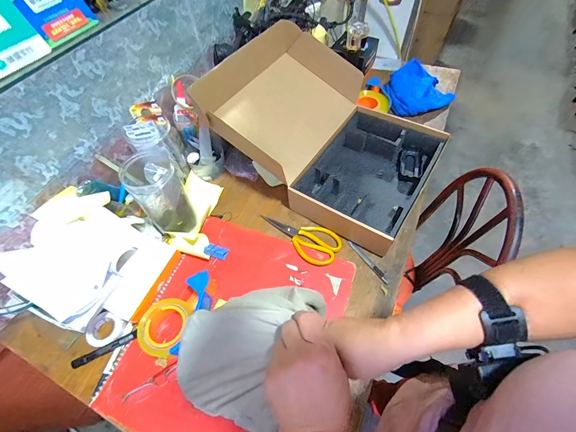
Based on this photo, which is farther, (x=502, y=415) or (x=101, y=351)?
(x=101, y=351)

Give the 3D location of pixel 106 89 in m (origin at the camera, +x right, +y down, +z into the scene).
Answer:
(-0.384, -0.268, 0.584)

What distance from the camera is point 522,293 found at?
0.824 feet

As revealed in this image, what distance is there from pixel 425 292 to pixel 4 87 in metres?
1.012

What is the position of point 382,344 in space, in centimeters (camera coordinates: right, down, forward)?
(9.0, 12.2, 26.2)

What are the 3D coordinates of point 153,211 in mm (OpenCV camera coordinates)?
(-285, -10, 585)

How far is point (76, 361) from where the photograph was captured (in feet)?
1.704

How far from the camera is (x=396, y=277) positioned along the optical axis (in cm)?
58.9

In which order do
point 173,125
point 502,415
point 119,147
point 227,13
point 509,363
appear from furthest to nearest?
point 227,13 > point 173,125 > point 119,147 > point 509,363 > point 502,415

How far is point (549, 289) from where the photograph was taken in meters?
0.244

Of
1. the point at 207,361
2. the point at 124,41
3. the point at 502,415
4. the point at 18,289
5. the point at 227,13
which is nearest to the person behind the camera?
the point at 502,415

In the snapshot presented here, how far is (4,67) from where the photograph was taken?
448mm

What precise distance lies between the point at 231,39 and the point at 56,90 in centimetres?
55.0

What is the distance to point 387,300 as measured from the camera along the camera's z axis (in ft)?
1.841

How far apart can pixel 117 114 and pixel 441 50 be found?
2.334 m

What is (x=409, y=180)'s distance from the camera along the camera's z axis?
2.286 ft

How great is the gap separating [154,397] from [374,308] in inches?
17.04

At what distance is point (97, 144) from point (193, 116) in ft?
0.783

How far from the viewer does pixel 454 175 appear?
1707mm

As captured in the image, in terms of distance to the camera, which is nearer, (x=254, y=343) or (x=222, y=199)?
(x=254, y=343)

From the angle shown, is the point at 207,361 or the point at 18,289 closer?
the point at 207,361

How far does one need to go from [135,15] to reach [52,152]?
336 mm

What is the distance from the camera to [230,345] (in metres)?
0.319
